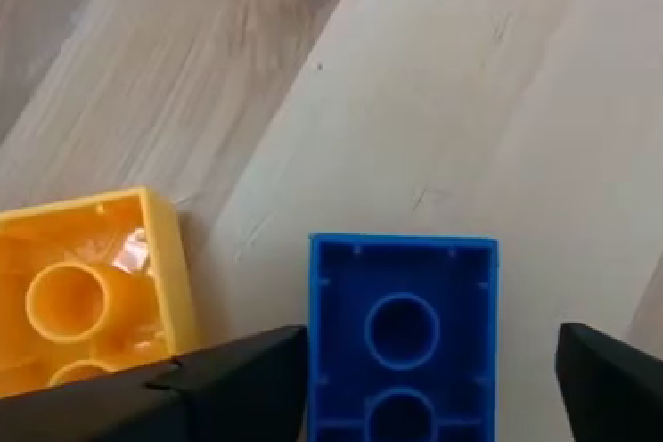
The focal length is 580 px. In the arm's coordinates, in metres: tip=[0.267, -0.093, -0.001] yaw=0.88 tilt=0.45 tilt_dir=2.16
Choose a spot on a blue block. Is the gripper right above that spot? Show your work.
Blue block: pixel (403, 289)
Where the gripper would land: (433, 352)
Gap right in the picture ≈ -0.007 m
Gap up in the picture ≈ 0.012 m
Picture right, in the arm's axes = (cos(yaw), sin(yaw)) = (cos(0.88), sin(0.88)) = (0.637, 0.771)
Picture up, in the arm's axes = (-sin(yaw), cos(yaw)) = (-0.771, 0.637)
Move = gap right × picture right + gap up × picture up = -0.007 × (0.637, 0.771) + 0.012 × (-0.771, 0.637) = (-0.014, 0.002) m
New position = tip + move = (0.267, -0.093) + (-0.014, 0.002) = (0.253, -0.091) m
Distance to move = √((-0.014)² + 0.002²) = 0.014 m
Lined up (within 0.02 m)? 0.014 < 0.02, so yes
